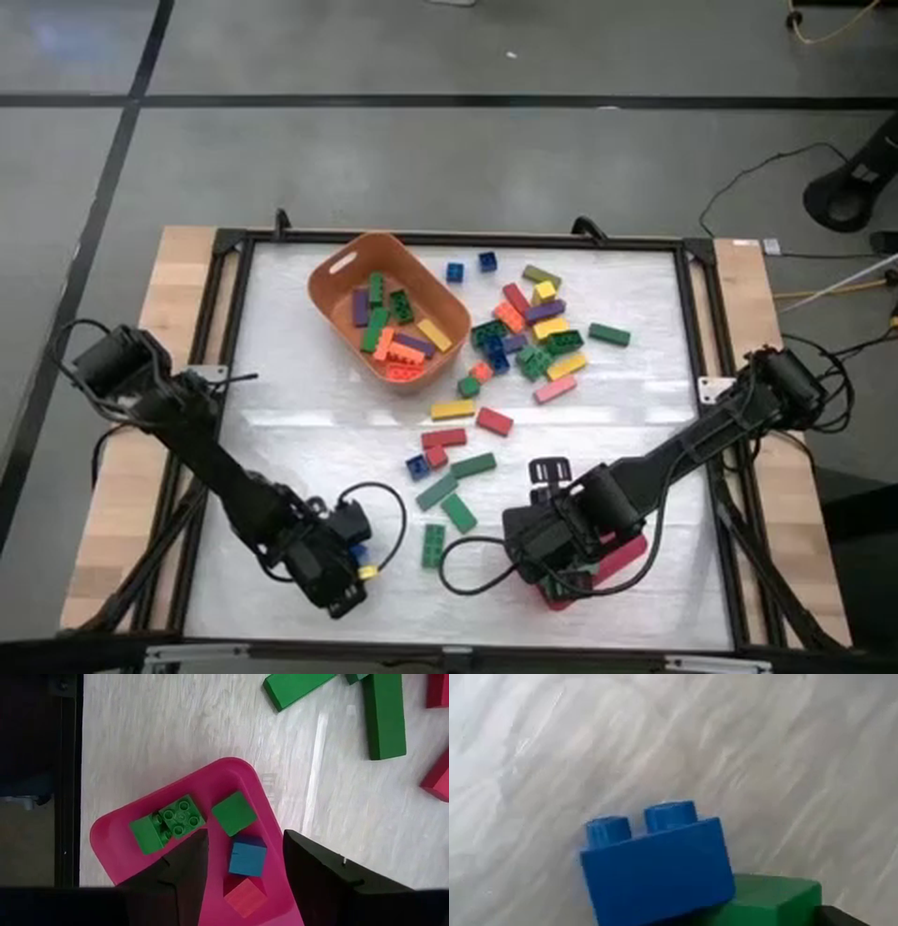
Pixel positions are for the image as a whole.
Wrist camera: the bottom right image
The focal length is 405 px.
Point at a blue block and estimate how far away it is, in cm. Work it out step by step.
Location: (656, 868)
Endpoints: (586, 881), (725, 846)
Apparent size = √((725 − 586)² + (881 − 846)²) = 143 px
Actual size ≈ 2.9 cm
Distance = focal length × actual size / apparent size = 405 × 2.9 / 143 = 8.2 cm
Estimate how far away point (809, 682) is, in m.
0.119
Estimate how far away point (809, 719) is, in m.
0.121
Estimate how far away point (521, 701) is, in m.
0.099
